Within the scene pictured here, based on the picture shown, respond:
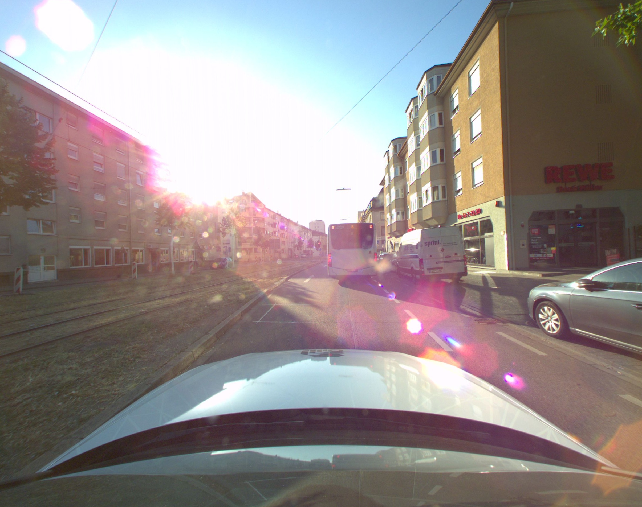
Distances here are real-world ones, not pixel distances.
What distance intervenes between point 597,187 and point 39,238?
35298 millimetres

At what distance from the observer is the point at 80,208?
22.4m

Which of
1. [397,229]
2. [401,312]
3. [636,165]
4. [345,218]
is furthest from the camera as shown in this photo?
[345,218]

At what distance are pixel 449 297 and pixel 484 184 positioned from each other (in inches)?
371

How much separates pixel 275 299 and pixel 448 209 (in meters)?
16.1

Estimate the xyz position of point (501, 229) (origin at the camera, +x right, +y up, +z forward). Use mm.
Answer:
(9306, 1197, 13382)

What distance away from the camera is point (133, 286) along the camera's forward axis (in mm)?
13913

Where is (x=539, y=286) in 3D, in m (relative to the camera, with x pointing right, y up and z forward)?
(4.04, -0.60, 4.81)

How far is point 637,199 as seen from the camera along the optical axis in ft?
41.2

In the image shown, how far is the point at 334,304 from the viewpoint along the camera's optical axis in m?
7.90

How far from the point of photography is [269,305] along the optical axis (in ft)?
25.6

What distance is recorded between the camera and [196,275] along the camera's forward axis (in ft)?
67.2

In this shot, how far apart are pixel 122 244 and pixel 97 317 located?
2496 cm

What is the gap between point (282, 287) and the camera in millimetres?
12353

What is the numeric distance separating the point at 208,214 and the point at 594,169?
4578 centimetres

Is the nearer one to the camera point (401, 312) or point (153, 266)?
point (401, 312)

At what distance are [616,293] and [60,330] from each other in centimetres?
983

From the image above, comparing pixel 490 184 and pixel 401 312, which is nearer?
pixel 401 312

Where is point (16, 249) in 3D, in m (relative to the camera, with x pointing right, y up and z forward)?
(-21.30, 0.24, 17.90)

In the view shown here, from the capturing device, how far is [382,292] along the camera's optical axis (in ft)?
32.8

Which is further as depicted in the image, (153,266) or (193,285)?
(153,266)

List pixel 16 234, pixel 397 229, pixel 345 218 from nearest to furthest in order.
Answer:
1. pixel 16 234
2. pixel 397 229
3. pixel 345 218

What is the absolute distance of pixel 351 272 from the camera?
42.6ft
